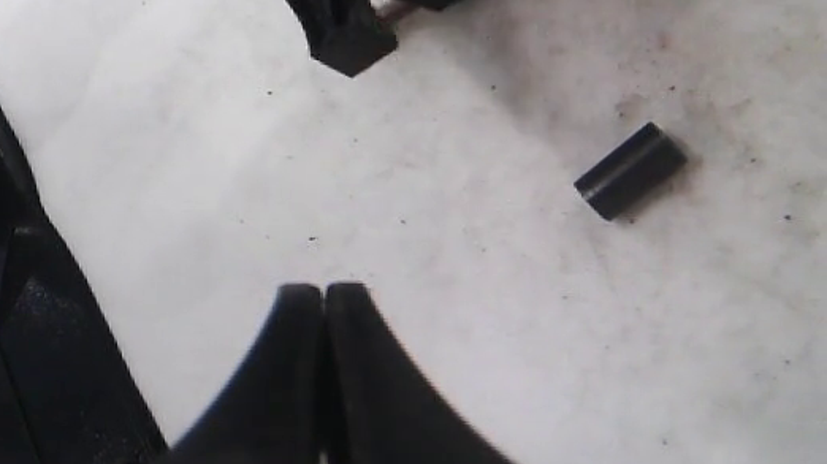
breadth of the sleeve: 1.7 centimeters.
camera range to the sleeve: 26.2 centimeters.
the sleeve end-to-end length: 3.5 centimeters.
